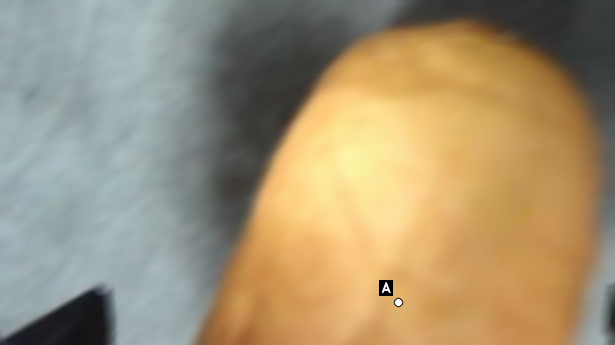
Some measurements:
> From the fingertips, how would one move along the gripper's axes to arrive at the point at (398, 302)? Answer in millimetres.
Right 4 millimetres, up 16 millimetres, back 22 millimetres.
